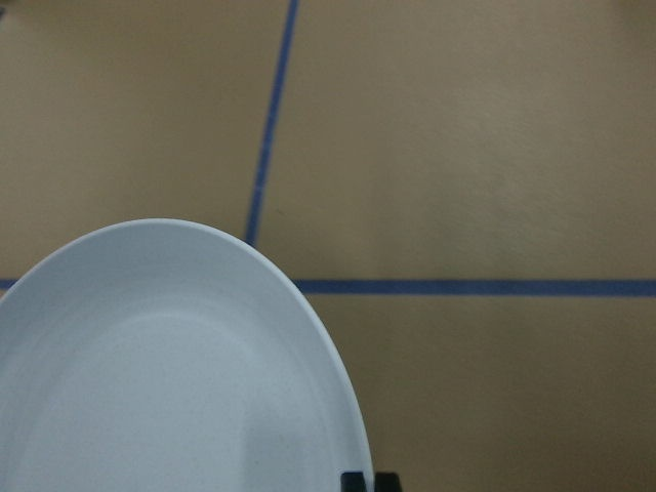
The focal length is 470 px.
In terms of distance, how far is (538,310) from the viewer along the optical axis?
27.0cm

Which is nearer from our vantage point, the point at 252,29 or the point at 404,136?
the point at 404,136

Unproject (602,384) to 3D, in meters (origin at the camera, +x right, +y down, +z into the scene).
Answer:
(0.142, 0.073, 0.245)

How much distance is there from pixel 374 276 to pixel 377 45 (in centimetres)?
19.9

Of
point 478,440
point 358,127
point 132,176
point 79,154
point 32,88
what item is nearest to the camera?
point 478,440

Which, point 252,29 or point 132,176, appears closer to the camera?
point 132,176

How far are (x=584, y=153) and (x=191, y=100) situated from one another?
31.7cm

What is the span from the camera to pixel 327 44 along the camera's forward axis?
402mm

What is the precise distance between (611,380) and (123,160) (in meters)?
0.396

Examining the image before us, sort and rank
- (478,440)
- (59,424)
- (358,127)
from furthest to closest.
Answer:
(358,127) > (478,440) > (59,424)

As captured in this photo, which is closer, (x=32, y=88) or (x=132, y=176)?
(x=132, y=176)

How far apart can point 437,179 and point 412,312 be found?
0.307 ft

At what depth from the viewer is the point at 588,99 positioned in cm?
31.5

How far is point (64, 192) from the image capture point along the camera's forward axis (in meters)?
0.421

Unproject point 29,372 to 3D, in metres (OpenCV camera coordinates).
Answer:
(-0.145, 0.062, 0.228)

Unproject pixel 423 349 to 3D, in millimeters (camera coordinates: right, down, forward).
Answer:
(55, 61, 278)

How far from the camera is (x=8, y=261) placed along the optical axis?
0.405 m

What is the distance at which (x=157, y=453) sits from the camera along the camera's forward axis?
208 mm

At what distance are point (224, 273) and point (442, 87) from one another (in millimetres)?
234

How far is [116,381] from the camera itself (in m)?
0.223

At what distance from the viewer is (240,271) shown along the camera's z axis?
0.200m

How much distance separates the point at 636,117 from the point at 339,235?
20.4 cm

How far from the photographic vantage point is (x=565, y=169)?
0.981 ft
